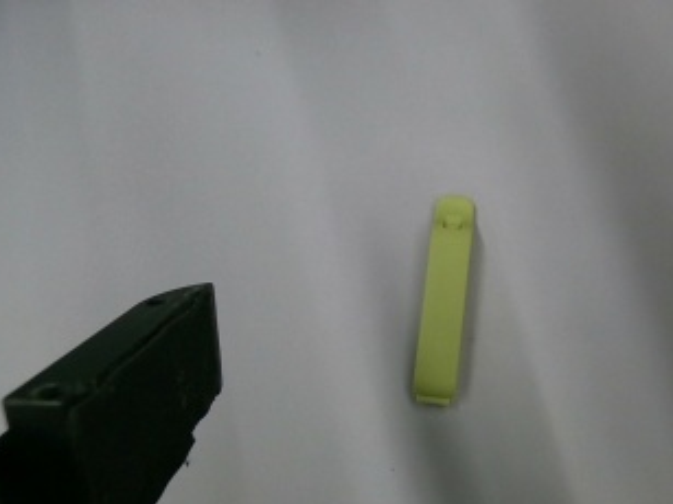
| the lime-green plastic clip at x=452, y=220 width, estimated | 0.5 inches |
